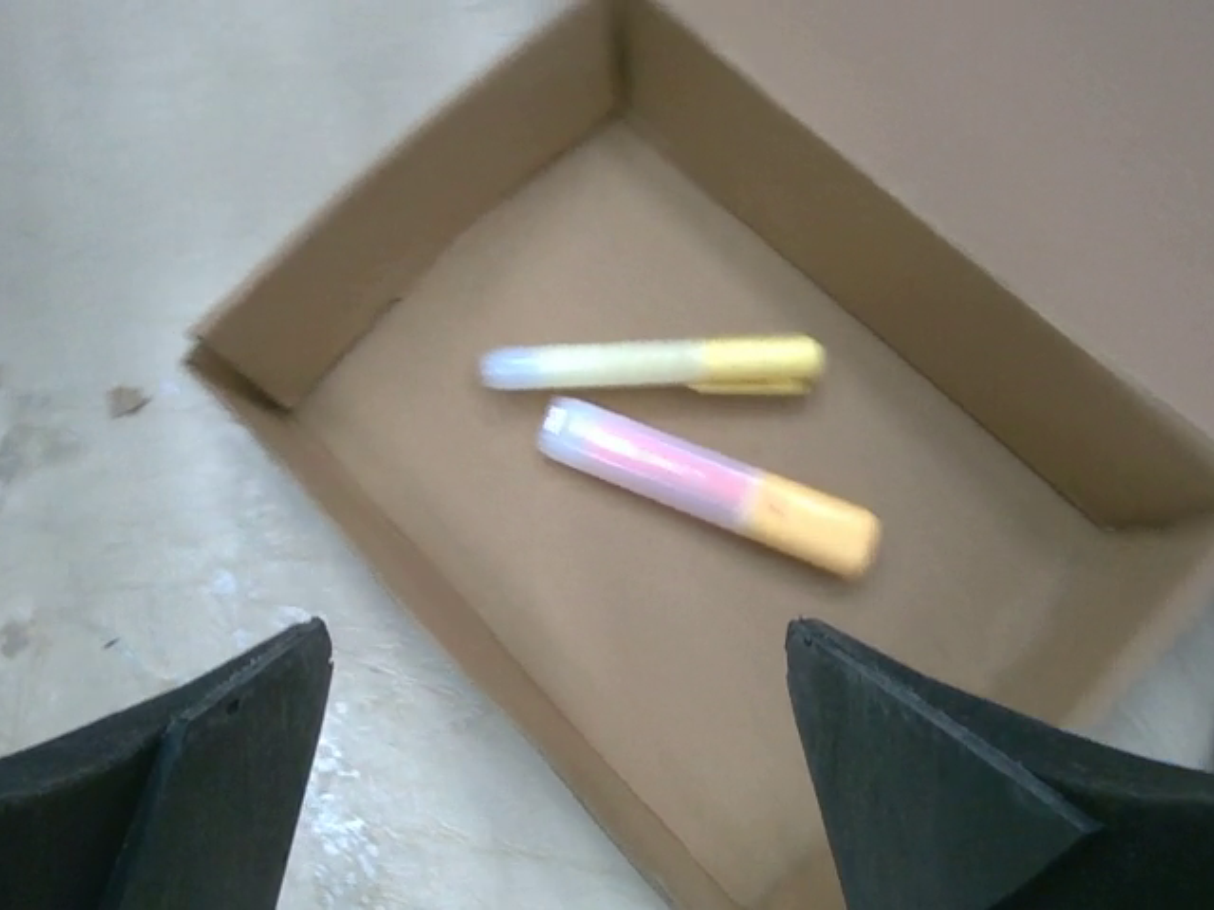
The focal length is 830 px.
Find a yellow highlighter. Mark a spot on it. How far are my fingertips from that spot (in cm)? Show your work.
Where the fingertips would meet: pixel (559, 612), depth: about 14.8 cm
Yellow highlighter: pixel (763, 364), depth: about 28.4 cm
Ahead = object depth - fingertip depth = 28.4 - 14.8 = 13.6 cm
Right of the fingertips: about 6.9 cm
Down from the fingertips: about -6.1 cm
Total distance = sqrt(ahead^2 + right^2 + down^2) = sqrt(13.6^2 + 6.9^2 + (-6.1)^2) = 16.4 cm
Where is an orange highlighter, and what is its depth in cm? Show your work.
Location: (812, 526)
Edge pixels: (545, 419), (875, 551)
Size in pixels = sqrt((875 - 545)^2 + (551 - 419)^2) = 355 px
Actual size: about 11.9 cm
Distance = focal length * actual size / size in pixels = 830 * 11.9 / 355 = 27.8 cm
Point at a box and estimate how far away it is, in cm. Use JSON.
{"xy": [611, 203], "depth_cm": 32.3}
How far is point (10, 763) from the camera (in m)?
0.081
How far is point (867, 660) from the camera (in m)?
0.115
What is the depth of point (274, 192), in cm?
33.7
